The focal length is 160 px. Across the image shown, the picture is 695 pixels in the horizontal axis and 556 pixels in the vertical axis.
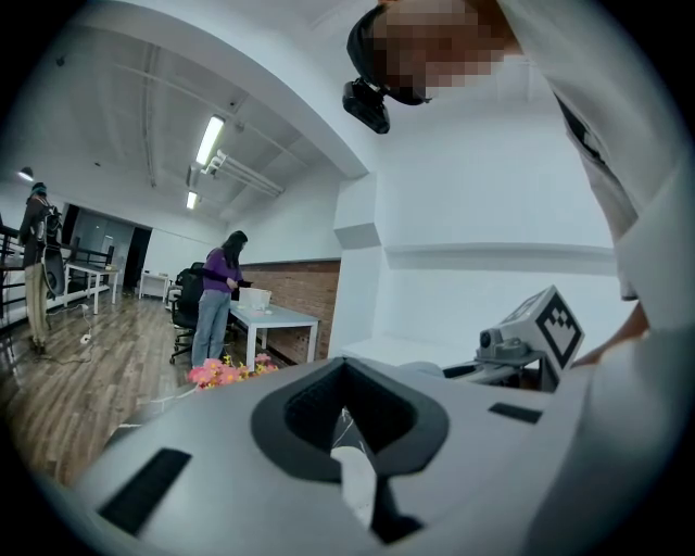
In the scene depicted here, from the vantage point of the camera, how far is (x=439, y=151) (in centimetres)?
110.7

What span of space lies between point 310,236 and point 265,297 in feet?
3.097

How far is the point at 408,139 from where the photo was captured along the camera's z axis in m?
1.299

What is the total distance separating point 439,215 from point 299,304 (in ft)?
6.058

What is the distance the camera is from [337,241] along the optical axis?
1.695 metres

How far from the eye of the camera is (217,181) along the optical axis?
111.07 inches

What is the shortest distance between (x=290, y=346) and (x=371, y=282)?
1.519 metres

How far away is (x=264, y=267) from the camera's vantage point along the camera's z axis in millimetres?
2885

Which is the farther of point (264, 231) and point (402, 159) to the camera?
point (264, 231)

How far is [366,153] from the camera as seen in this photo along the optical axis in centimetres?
123.7

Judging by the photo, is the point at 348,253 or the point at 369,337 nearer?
the point at 369,337

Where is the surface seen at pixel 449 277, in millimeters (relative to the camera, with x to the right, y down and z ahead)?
(766, -3, 1103)

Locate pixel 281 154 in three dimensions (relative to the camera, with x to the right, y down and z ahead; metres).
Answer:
(-1.027, -1.970, 2.150)

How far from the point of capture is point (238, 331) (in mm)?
2826

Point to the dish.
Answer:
(351, 482)

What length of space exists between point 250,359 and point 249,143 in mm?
3186

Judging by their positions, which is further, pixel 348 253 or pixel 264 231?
pixel 264 231

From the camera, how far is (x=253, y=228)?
3231 millimetres
